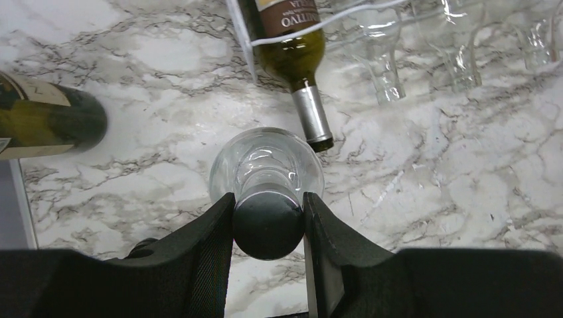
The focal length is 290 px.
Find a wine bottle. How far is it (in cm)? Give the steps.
Position in the image: (53, 119)
Endpoints: (53, 84), (53, 154)
Apparent size = 154 - 84 = 70 px
Actual size ≈ 6.6 cm
Depth = focal length × actual size / apparent size = 290 × 6.6 / 70 = 27.3 cm
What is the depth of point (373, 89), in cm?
35.7
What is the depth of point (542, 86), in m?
0.37
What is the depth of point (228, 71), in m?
0.34
